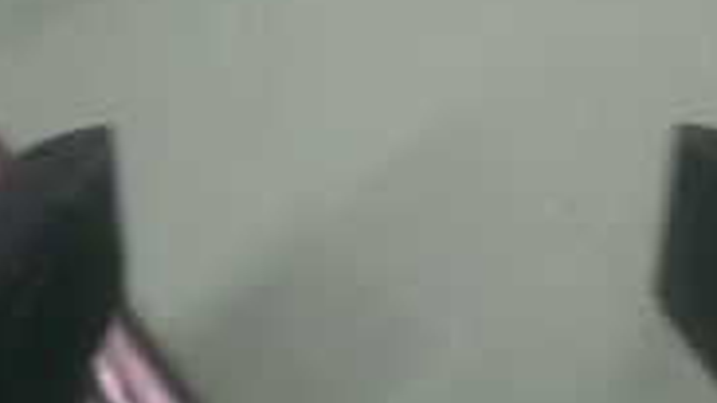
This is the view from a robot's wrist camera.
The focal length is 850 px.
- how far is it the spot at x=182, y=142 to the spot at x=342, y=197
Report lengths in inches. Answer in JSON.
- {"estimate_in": 1.2}
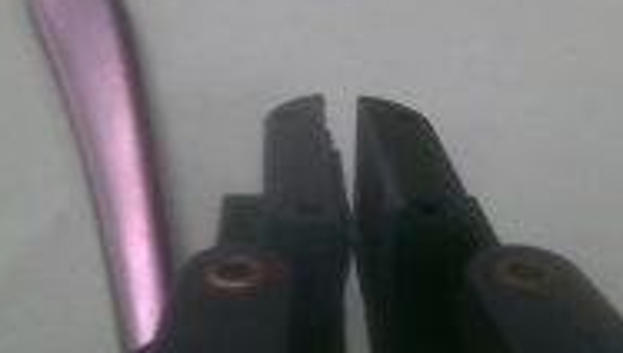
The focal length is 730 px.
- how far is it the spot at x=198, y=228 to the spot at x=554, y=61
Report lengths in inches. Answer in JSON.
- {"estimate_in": 3.3}
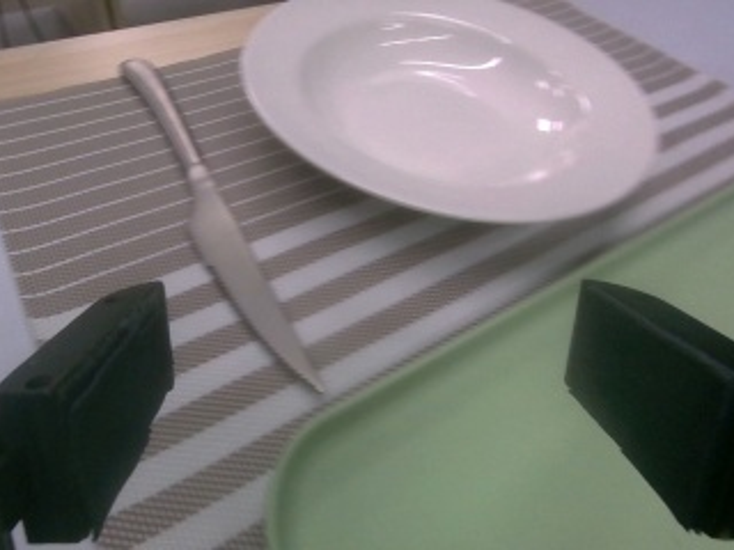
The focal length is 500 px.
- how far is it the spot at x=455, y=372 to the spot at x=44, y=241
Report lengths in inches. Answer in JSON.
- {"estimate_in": 6.8}
